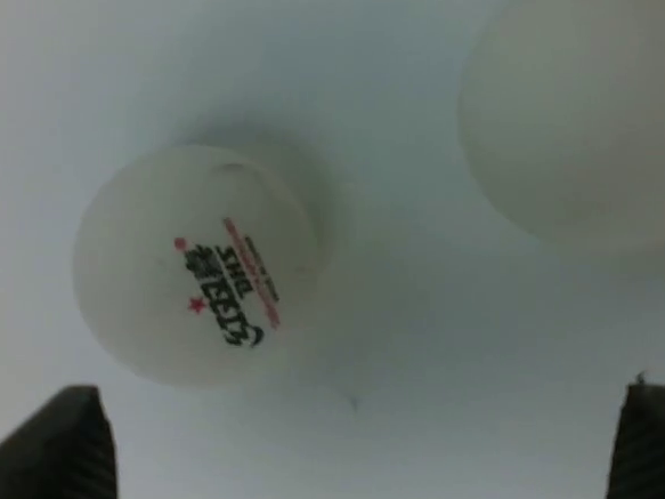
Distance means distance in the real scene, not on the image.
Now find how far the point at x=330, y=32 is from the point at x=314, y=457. 8.7 cm
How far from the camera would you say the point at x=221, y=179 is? 19.0 cm
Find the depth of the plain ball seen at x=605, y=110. 19.0 cm
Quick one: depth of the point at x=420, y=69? 20.5 cm
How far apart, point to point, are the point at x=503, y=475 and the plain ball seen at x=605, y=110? 7.0 cm
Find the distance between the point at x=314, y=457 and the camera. 20.7 cm
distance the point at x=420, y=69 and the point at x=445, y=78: 0.6 cm
